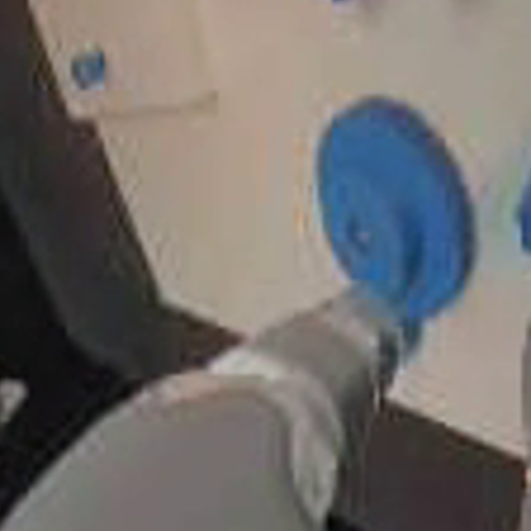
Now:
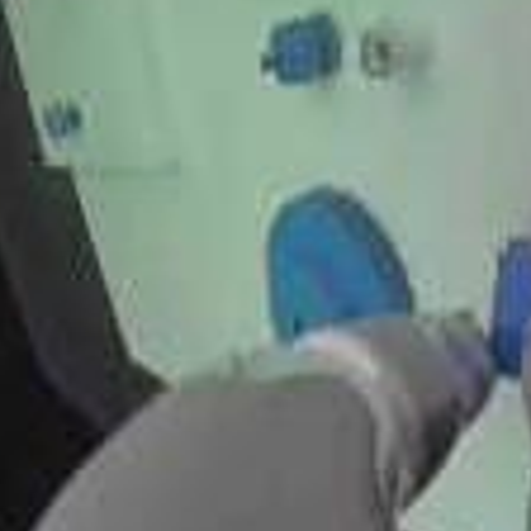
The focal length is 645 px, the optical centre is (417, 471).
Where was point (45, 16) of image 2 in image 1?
out of view
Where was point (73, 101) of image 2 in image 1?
[98, 48]
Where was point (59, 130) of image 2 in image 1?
[84, 79]
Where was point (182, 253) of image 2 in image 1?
[221, 184]
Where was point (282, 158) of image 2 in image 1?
[329, 74]
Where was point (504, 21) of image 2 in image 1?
out of view
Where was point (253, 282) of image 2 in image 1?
[302, 198]
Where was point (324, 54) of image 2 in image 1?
out of view
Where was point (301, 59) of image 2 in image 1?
out of view
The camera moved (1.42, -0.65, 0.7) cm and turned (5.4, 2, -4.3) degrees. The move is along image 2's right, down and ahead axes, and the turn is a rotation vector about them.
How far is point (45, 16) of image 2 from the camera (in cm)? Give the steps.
In image 1: out of view, so can't triangulate
Depth by eye ≈ 24.2 cm
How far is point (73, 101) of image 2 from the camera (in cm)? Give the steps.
In image 1: (98, 48)
Lens distortion: too large to triangulate
Depth by eye ≈ 25.7 cm
